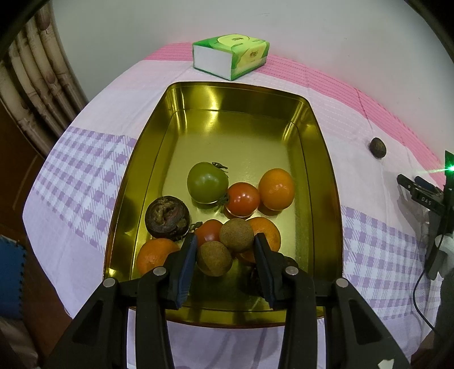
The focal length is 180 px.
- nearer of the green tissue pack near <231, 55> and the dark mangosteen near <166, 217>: dark mangosteen
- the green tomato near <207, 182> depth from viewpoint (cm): 14.5
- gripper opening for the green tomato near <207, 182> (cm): 3.6
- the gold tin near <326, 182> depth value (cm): 14.3
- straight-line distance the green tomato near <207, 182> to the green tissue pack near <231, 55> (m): 0.228
